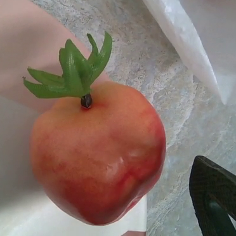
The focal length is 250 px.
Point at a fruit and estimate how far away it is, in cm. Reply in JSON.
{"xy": [96, 153], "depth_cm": 8.6}
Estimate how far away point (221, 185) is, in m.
0.07
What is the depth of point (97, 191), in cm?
8.6
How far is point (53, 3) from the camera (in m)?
0.14
